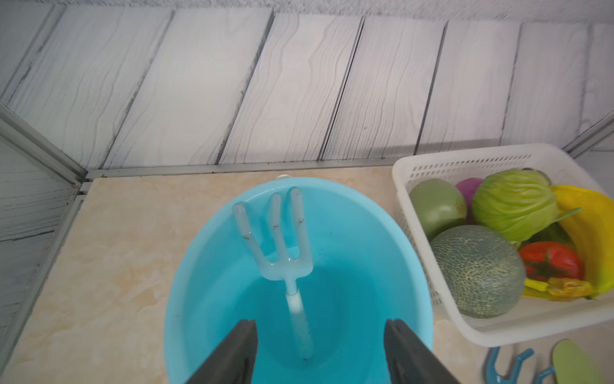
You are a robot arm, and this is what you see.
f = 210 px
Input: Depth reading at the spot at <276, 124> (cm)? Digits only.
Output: 39.9
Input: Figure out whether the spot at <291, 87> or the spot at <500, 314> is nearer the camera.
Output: spot at <500, 314>
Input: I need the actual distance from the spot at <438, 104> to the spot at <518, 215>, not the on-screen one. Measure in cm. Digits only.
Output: 23.3
